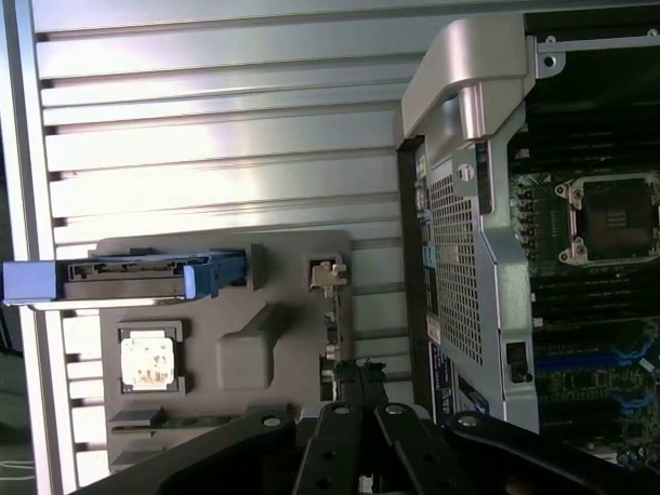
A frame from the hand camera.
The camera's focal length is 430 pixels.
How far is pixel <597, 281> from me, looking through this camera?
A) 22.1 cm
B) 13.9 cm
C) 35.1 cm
C
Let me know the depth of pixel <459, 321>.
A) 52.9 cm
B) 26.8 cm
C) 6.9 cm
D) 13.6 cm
B
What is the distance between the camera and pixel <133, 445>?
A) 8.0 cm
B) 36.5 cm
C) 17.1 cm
B
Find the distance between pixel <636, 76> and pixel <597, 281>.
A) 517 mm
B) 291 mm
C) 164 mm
C
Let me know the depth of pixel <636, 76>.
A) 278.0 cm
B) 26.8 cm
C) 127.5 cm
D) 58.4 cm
B
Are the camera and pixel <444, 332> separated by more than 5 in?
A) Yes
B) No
A
